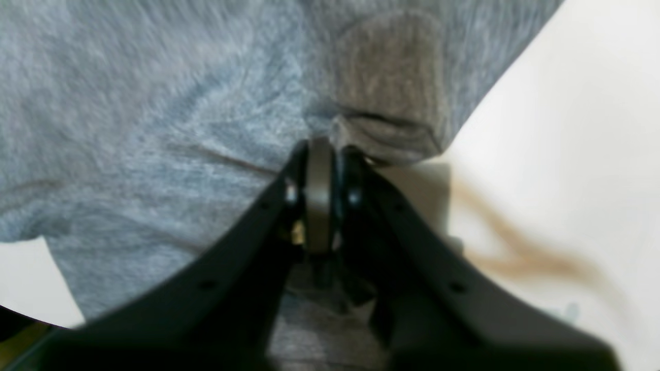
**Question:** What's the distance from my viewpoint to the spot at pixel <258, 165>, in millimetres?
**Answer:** About 121 mm

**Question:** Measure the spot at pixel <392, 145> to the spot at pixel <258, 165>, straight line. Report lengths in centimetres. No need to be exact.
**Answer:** About 6 cm

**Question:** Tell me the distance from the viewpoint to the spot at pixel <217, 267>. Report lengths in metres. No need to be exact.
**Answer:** About 0.06 m

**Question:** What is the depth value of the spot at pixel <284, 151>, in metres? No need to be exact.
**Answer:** About 0.12 m

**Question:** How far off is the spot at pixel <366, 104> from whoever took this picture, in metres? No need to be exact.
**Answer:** About 0.11 m

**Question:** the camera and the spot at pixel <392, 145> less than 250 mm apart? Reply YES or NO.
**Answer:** YES

